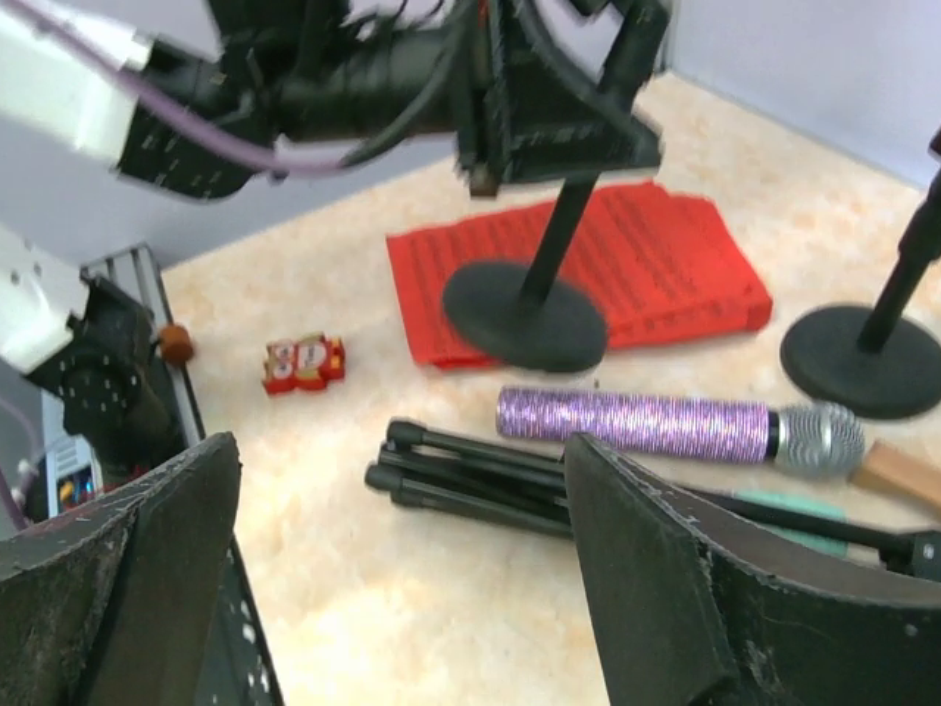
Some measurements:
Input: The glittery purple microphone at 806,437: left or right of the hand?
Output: Right.
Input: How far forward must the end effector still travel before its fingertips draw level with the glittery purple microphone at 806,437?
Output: 14.0 cm.
